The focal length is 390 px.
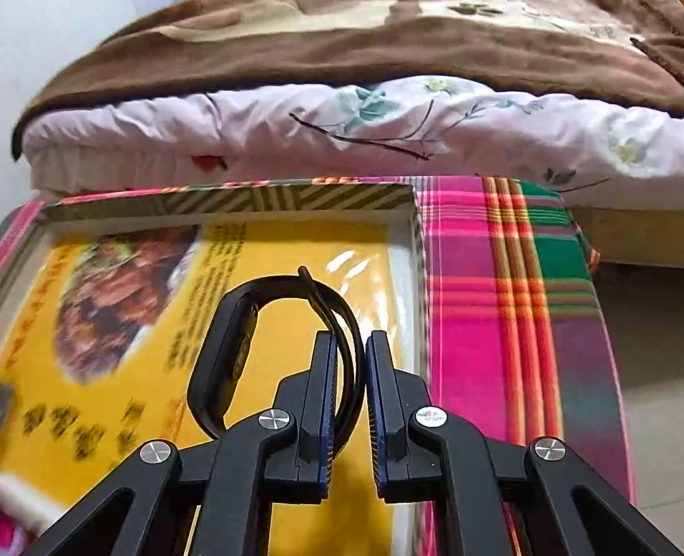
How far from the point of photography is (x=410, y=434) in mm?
76

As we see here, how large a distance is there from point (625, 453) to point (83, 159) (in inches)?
32.97

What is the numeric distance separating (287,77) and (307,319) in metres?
0.455

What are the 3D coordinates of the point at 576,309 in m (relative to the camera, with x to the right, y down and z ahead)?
(0.136, 0.021, 0.194)

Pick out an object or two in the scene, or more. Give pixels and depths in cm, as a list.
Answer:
- black wristband (243,337): 12.7 cm

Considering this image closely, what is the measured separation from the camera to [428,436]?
7.2 centimetres

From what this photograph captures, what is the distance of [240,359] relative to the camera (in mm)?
125

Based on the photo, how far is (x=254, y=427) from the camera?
0.075 metres

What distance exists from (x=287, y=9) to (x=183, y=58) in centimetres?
29.2

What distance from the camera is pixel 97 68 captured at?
607mm

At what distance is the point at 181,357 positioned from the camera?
0.202 meters

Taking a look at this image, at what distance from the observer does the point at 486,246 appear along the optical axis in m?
0.231

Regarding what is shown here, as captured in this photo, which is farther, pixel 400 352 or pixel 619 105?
pixel 619 105

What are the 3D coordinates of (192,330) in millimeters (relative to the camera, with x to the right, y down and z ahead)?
(-87, 32, 213)

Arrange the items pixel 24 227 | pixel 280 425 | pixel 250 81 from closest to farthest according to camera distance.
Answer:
pixel 280 425 < pixel 24 227 < pixel 250 81

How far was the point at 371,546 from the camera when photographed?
0.137m

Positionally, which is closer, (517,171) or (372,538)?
(372,538)
